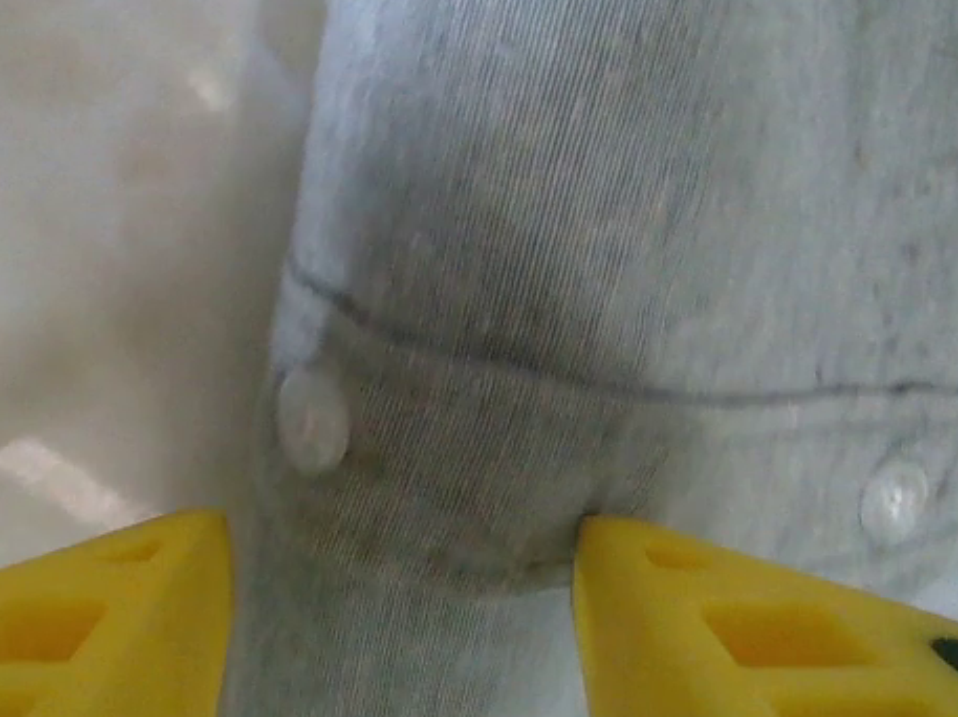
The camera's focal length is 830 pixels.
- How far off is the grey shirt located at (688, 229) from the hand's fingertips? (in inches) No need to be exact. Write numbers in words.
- Two inches
